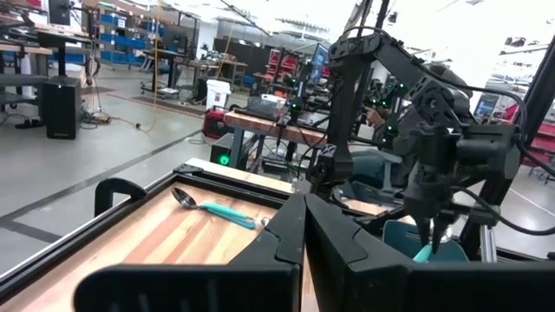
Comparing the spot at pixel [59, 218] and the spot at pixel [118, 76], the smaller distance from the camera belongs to the spot at pixel [59, 218].
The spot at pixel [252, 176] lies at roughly 0.8 m from the camera.
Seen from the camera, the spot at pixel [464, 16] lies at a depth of 4.4 m.
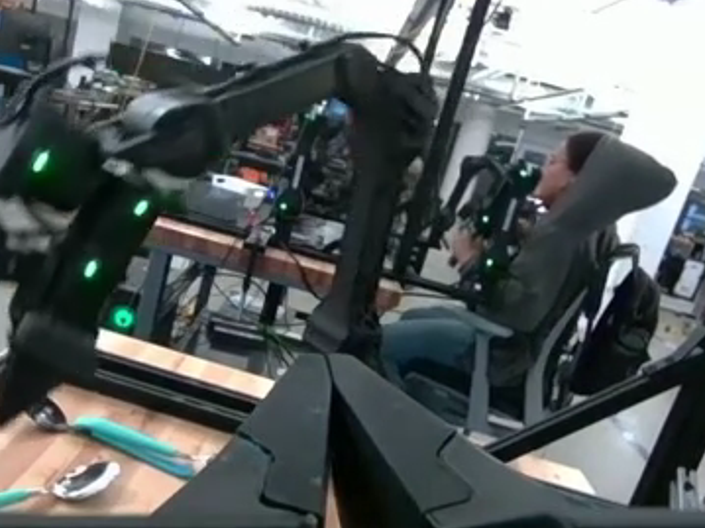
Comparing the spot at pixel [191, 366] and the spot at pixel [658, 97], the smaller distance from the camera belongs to the spot at pixel [191, 366].
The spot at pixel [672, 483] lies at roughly 0.7 m from the camera.
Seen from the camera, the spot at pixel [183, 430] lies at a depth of 0.7 m.
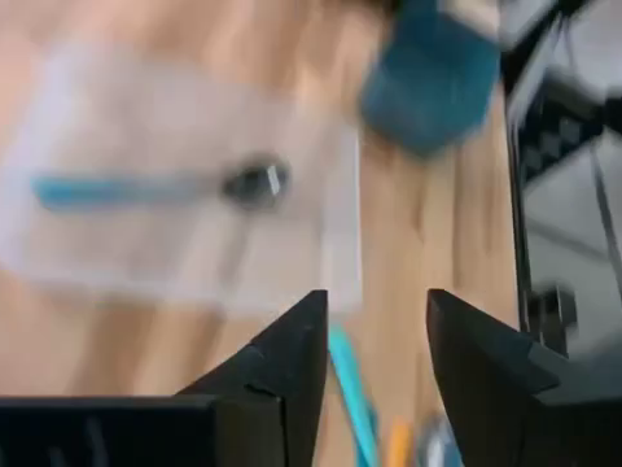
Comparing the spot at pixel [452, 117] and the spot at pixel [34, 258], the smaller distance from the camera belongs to the spot at pixel [34, 258].
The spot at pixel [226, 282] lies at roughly 0.4 m from the camera.
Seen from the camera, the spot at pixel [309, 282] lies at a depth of 0.4 m.
